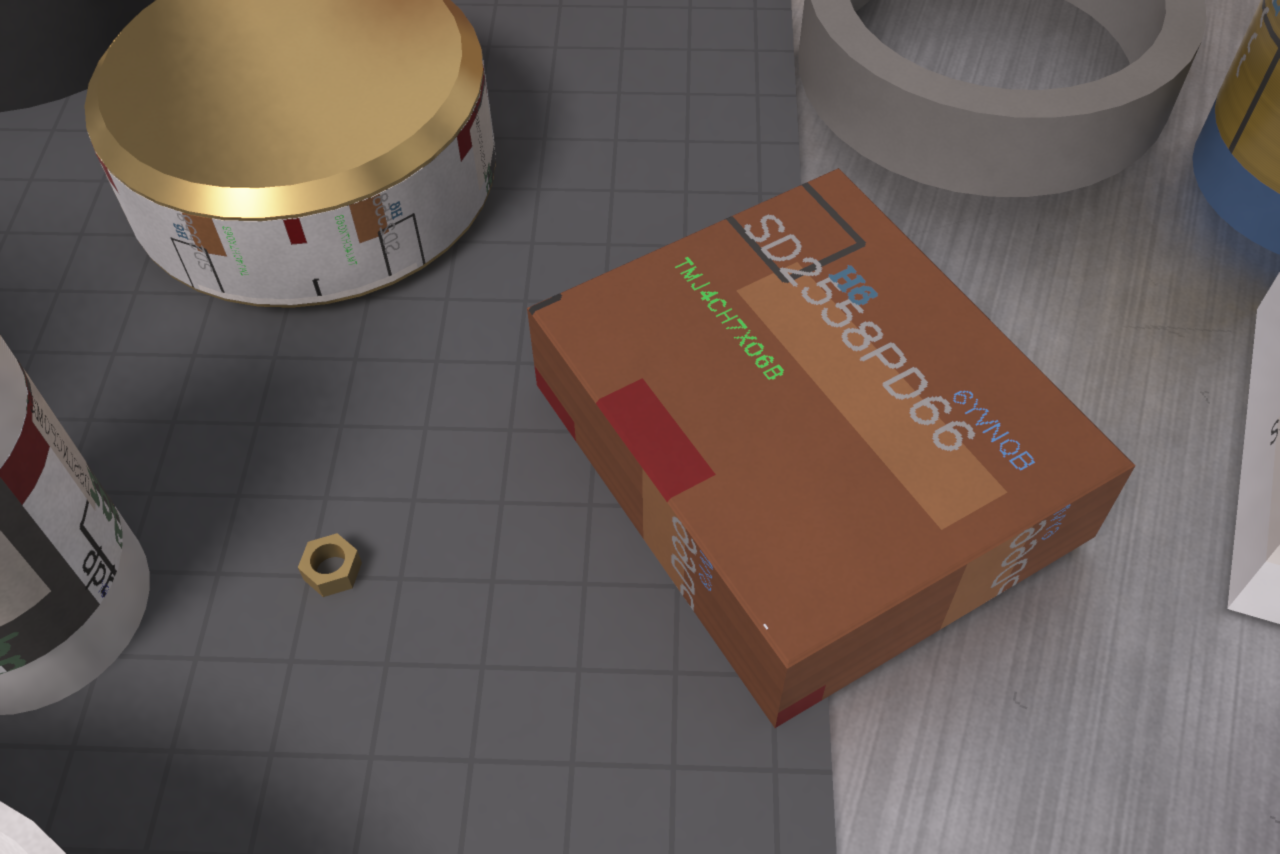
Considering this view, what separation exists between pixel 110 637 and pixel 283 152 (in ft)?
0.326

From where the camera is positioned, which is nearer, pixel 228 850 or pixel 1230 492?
pixel 228 850

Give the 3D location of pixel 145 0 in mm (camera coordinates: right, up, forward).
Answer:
(-125, 108, 318)

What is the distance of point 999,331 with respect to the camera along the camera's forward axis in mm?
234

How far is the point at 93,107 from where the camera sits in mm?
262

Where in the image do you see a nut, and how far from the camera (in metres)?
[324, 552], 0.235 metres

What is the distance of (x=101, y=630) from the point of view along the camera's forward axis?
0.219 metres

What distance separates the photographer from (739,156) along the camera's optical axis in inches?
11.81

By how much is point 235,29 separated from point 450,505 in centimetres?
11.8

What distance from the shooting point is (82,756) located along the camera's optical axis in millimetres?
216

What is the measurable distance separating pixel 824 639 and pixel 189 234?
15.2 cm

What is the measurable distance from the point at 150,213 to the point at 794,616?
15.5 centimetres

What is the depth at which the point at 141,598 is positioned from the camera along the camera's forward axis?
23.0 cm

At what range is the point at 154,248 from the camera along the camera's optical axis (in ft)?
0.881

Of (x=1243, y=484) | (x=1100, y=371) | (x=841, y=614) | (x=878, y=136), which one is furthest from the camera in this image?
(x=878, y=136)

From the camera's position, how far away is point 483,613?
231 millimetres

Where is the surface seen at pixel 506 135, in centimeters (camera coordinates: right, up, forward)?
(-3.3, 7.1, 30.5)

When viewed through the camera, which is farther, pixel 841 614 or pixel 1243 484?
pixel 1243 484
